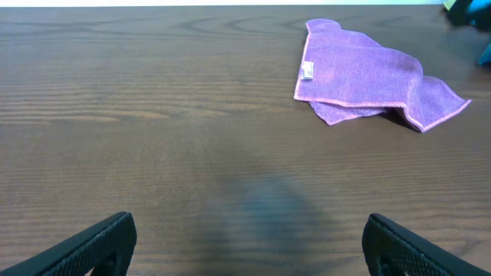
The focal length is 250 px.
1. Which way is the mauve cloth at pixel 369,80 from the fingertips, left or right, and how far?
It comes to 0.175 meters to the right.
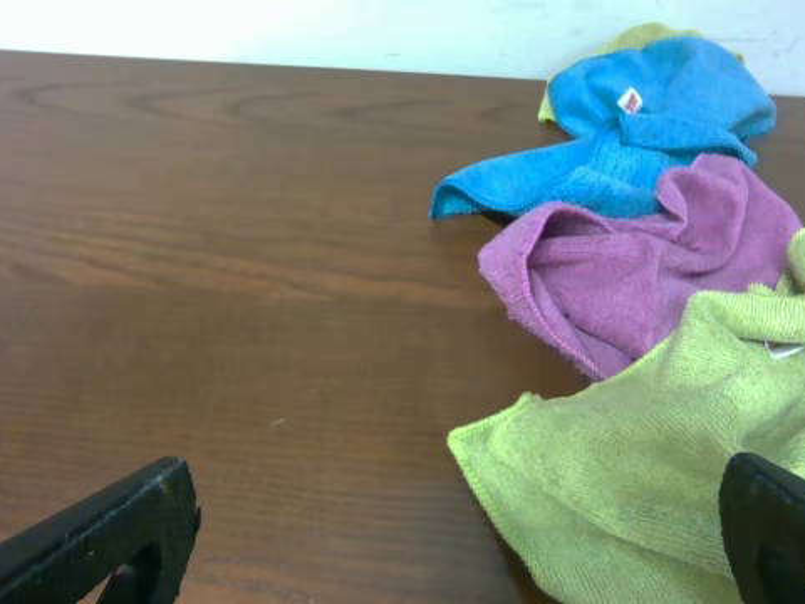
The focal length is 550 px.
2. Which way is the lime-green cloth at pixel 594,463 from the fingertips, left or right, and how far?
It comes to 0.058 meters to the right.
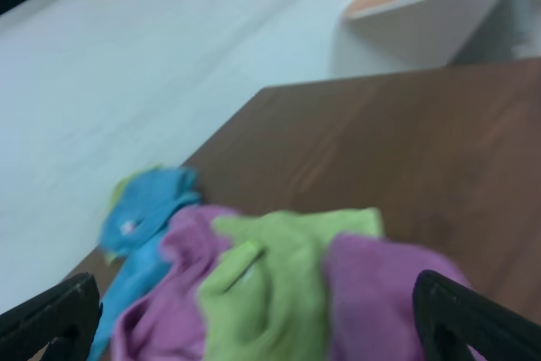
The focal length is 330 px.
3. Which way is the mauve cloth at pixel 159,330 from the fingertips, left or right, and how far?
It comes to 0.091 meters to the left.
